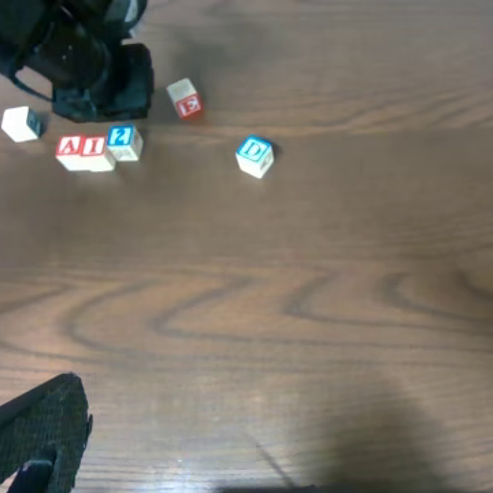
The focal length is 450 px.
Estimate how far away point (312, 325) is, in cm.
43.6
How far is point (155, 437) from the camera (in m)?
0.405
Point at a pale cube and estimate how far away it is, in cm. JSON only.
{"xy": [21, 122], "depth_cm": 54.1}
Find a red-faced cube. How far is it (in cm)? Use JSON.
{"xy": [182, 91], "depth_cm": 53.9}
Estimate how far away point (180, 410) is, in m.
0.413
